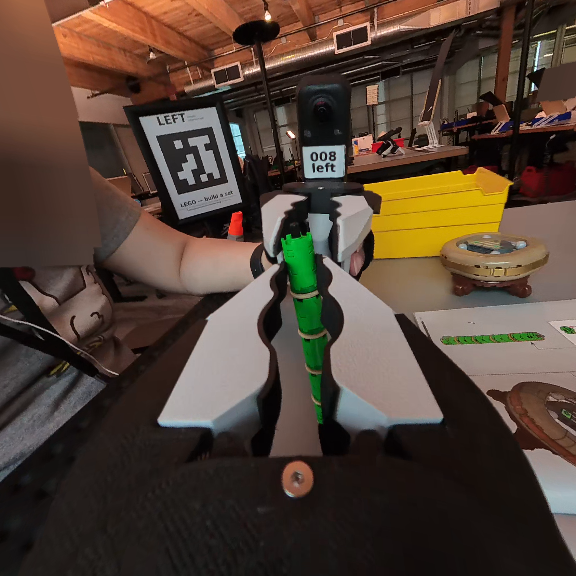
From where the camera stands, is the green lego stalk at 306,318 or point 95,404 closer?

I'd say the green lego stalk at 306,318.

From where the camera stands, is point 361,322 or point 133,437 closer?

I'd say point 133,437.

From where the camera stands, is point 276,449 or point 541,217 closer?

I'd say point 276,449.

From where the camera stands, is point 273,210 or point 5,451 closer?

I'd say point 273,210.

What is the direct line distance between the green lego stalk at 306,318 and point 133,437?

I'd say 3.9 in.

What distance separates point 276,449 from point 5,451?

It's about 8.6 in.

